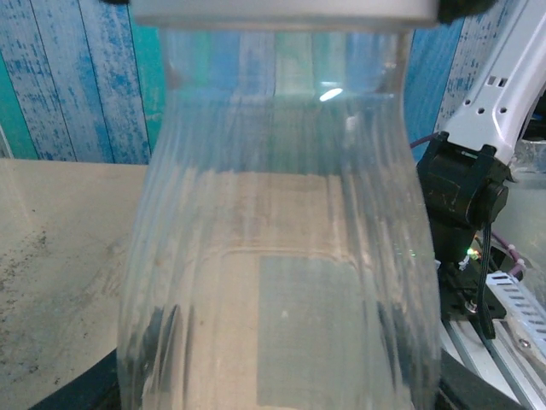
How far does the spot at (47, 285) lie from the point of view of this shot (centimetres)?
35.3 cm
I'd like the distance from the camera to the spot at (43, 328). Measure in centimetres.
30.7 cm
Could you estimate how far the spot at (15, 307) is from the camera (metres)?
0.326 m
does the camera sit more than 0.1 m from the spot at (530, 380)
yes
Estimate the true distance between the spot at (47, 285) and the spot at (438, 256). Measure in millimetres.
436 mm
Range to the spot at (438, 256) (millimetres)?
386 mm
